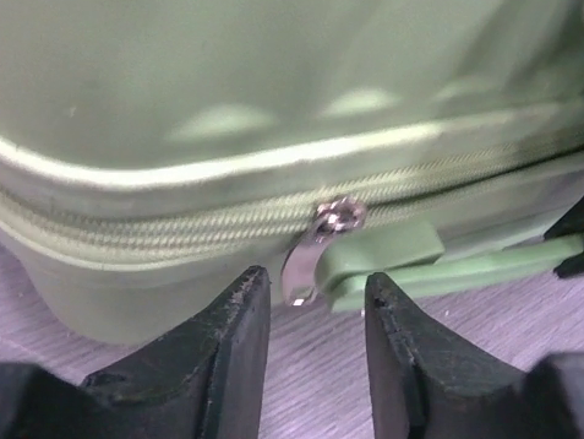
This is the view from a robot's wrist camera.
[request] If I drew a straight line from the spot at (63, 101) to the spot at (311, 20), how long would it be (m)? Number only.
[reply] 0.048
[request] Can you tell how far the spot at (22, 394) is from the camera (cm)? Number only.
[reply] 3.5
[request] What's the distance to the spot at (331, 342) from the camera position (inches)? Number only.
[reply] 10.1
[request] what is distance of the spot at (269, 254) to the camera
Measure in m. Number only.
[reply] 0.157
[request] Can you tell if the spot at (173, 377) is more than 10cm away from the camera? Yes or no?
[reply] No
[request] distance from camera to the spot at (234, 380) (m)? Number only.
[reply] 0.092
